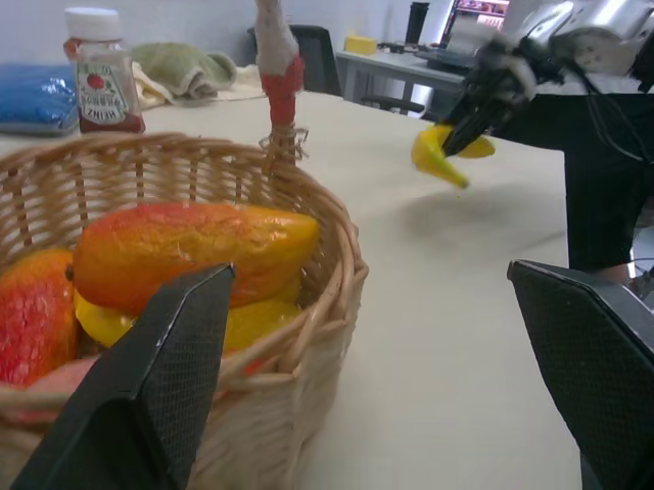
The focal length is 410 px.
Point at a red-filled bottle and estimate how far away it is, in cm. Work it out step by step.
Position in the image: (107, 97)
Endpoints: (76, 76), (131, 65)
Size in pixels = sqrt((131 - 76)^2 + (76 - 65)^2) = 56 px
Physical size ≈ 5.7 cm
Distance from the camera = focal length * physical size / size in pixels = 410 * 5.7 / 56 = 41.7 cm
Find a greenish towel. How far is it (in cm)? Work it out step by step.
Position in the image: (194, 74)
Endpoints: (139, 64), (235, 77)
Size in pixels = sqrt((235 - 139)^2 + (77 - 64)^2) = 97 px
Physical size ≈ 16.0 cm
Distance from the camera = focal length * physical size / size in pixels = 410 * 16.0 / 97 = 67.6 cm
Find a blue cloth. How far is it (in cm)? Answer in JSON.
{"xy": [37, 92], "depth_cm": 49.5}
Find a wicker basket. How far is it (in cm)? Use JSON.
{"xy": [226, 170], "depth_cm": 26.4}
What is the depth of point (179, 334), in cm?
6.8
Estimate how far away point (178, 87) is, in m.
0.654
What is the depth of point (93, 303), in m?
0.192
